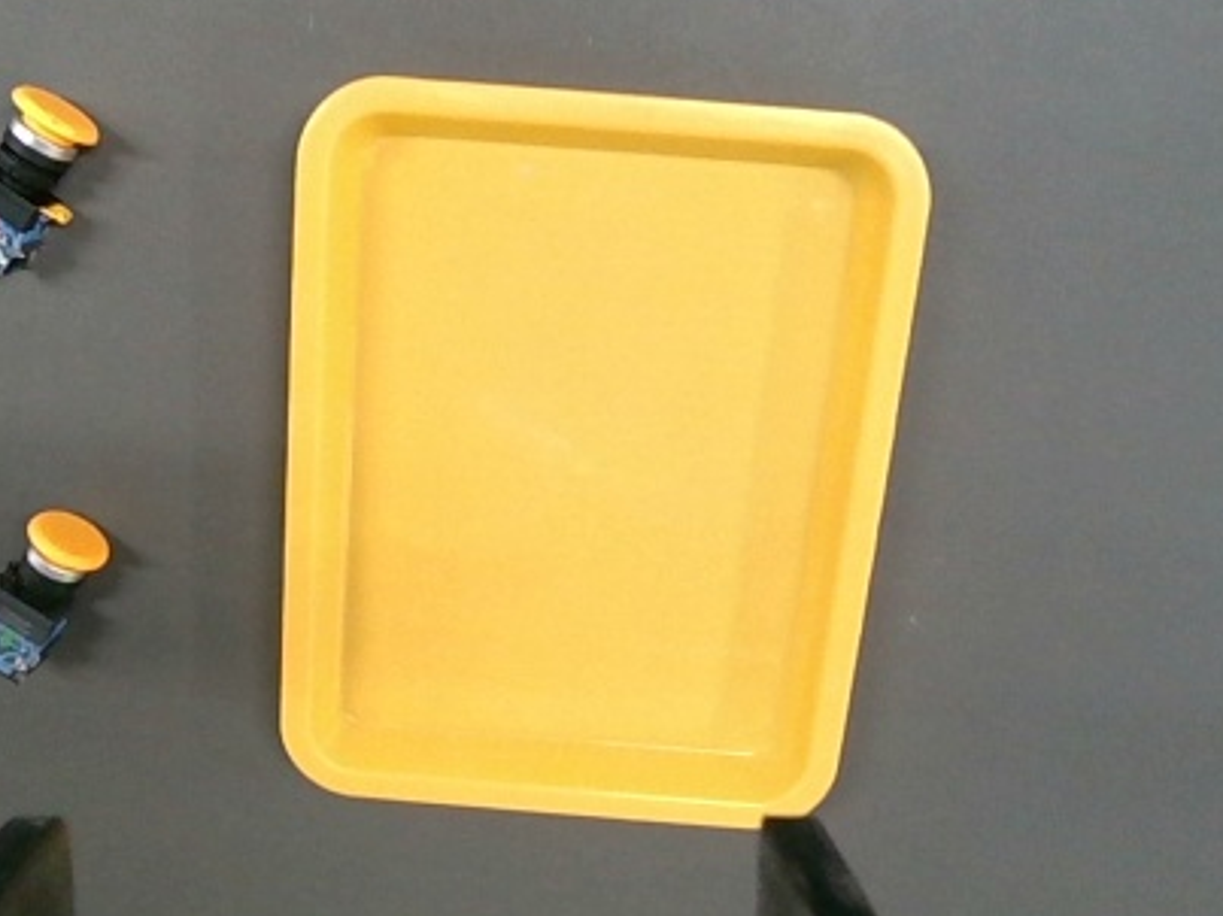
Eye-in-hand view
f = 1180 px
3D dist the orange-yellow button located at (68, 538) to the yellow tray located at (599, 326) = 26.7 centimetres
the orange-yellow button located at (68, 538) distance from viewpoint = 55.2 centimetres
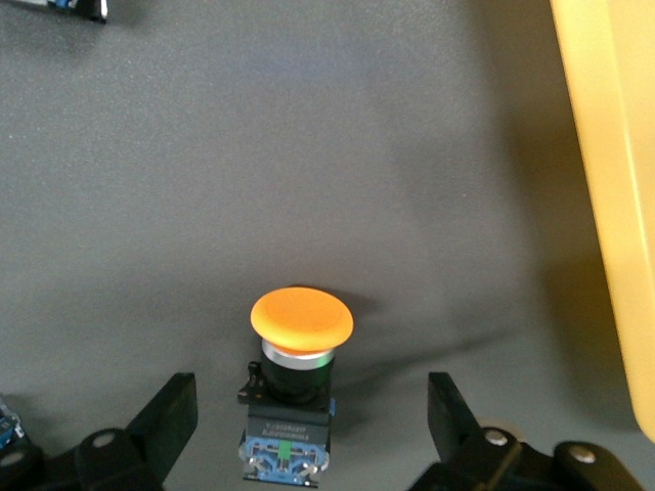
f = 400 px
the orange-yellow button distance from viewpoint = 15.0 centimetres
